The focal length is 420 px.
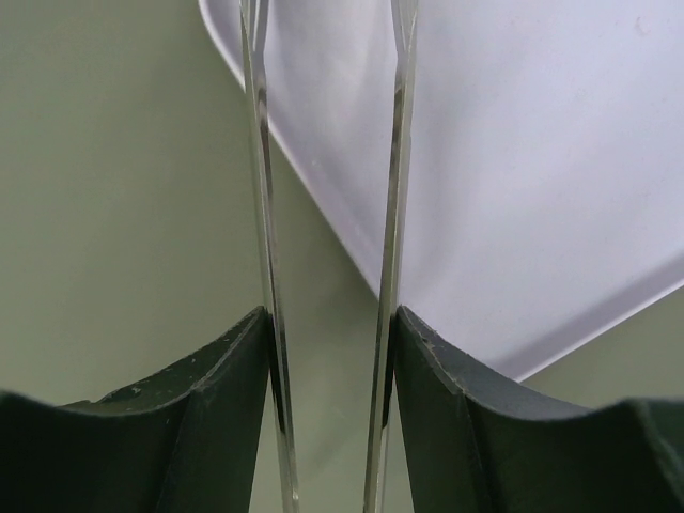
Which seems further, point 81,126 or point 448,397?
point 81,126

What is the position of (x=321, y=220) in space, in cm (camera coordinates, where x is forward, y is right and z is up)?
(18.0, -0.9, 1.7)

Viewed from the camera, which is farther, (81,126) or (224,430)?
(81,126)

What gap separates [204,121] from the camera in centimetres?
16.7

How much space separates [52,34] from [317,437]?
203 millimetres

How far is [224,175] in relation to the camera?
17.3cm

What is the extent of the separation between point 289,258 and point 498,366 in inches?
4.39

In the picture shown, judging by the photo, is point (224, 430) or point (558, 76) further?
point (558, 76)

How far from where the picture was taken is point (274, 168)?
173mm

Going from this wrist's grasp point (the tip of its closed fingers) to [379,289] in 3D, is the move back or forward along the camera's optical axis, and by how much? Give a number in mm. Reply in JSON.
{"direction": "forward", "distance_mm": 37}

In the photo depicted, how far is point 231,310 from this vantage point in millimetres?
186

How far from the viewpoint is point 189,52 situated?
16.1cm

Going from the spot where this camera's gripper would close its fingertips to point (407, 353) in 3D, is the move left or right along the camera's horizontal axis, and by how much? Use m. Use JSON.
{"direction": "right", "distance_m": 0.022}

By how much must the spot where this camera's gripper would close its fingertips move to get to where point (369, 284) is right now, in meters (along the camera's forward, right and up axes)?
(0.033, 0.016, 0.009)

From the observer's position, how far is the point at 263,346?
128 millimetres

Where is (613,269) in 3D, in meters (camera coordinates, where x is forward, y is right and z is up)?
(0.193, 0.127, -0.005)

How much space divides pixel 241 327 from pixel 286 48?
0.357ft

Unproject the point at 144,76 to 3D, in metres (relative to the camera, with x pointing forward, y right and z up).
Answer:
(0.162, -0.077, 0.072)

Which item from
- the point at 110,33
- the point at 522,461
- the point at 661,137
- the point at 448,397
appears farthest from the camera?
the point at 661,137

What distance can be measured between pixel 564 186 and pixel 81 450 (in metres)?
0.194

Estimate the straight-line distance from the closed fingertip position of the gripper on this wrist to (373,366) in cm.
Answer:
6.0

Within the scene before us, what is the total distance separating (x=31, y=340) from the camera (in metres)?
0.183

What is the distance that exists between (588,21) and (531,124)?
0.044m

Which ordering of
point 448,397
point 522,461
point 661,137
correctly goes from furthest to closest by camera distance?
point 661,137
point 448,397
point 522,461

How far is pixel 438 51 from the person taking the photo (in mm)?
166

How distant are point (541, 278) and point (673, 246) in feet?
0.212

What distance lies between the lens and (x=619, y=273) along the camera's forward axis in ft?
0.636
